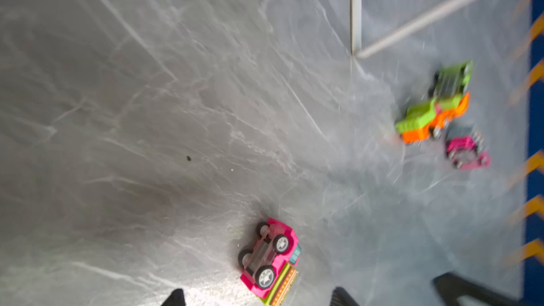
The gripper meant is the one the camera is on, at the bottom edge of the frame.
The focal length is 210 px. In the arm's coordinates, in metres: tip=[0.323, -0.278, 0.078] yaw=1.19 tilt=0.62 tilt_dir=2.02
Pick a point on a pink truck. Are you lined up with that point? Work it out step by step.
Pink truck: pixel (269, 262)
Where the gripper would land if lowered vertically: (217, 253)
Error right in the image ≈ 0.027 m
Error up in the image ≈ -0.001 m
Image right, in the arm's axes = (cos(yaw), sin(yaw)) = (cos(1.19), sin(1.19)) = (0.372, 0.928)
Image up, in the arm's axes = (-sin(yaw), cos(yaw)) = (-0.928, 0.372)
Move = error right * image right + error up * image up = 0.027 * (0.372, 0.928) + (-0.001) * (-0.928, 0.372) = (0.011, 0.025) m
Target = tip + move = (0.323, -0.278) + (0.011, 0.025) = (0.334, -0.253) m
Distance to move = sqrt(0.011^2 + 0.025^2) = 0.027 m
Lined up (within 0.02 m)? 0.027 >= 0.02, so no
